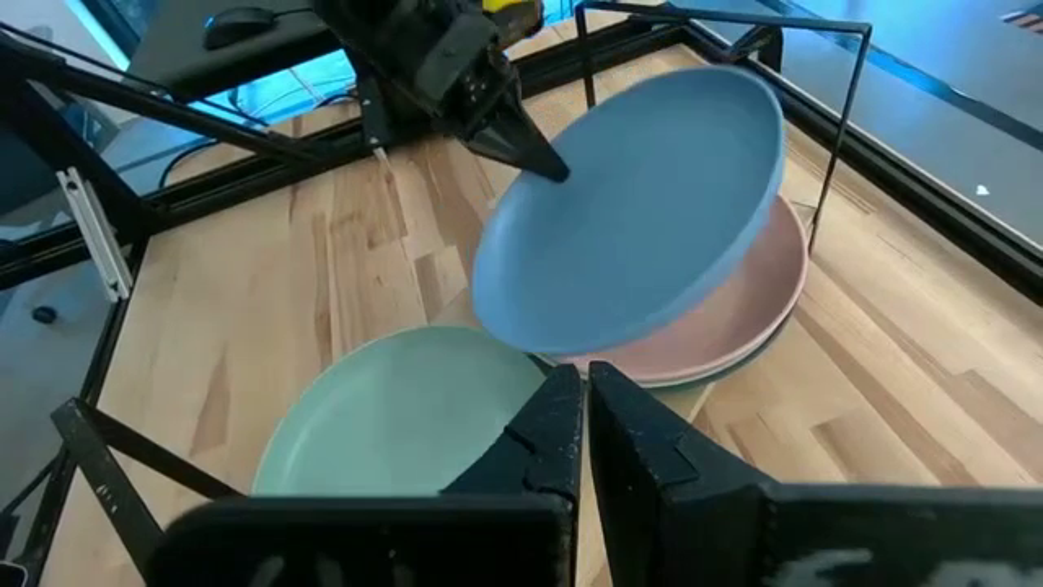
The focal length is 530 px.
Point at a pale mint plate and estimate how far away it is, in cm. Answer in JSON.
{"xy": [403, 413], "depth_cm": 34.6}
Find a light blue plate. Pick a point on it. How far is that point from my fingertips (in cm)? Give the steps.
Where the fingertips would meet: at (583, 384), depth ≈ 10.9 cm
Light blue plate: at (675, 136), depth ≈ 31.7 cm
Forward = object depth − fingertip depth = 31.7 − 10.9 = 20.8 cm
Right of the fingertips ≈ 7.5 cm
Down from the fingertips ≈ -11.3 cm
Total distance = √(forward² + right² + down²) = √(20.8² + 7.5² + (-11.3)²) = 24.8 cm
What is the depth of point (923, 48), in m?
2.120
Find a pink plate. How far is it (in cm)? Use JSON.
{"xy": [719, 333], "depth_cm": 33.7}
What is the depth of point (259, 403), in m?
0.443
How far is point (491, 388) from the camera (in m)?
0.337
